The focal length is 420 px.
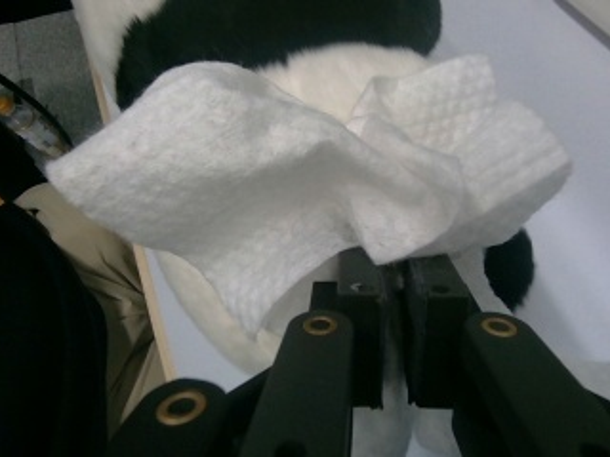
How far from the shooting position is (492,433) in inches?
2.27

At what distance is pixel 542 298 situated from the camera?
0.607 ft

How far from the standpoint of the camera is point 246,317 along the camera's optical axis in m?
0.098

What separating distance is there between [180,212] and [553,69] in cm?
24.8

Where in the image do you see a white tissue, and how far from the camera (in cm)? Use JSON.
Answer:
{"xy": [302, 179], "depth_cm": 8.9}

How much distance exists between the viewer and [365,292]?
0.254 feet

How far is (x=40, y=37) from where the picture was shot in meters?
1.476

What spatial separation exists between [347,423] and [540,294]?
0.172 m

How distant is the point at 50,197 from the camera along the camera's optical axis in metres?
0.385

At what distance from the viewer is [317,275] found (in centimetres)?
9.9

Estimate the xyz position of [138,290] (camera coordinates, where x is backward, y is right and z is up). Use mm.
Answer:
(-380, -146, -55)

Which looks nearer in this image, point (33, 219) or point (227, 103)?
point (227, 103)

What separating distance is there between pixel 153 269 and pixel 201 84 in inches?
6.79

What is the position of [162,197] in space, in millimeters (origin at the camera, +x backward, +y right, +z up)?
(-85, -28, 6)

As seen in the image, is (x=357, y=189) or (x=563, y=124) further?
(x=563, y=124)

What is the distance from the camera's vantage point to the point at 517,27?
25.5 cm

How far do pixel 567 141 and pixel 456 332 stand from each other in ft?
0.641

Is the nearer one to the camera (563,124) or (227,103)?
(227,103)
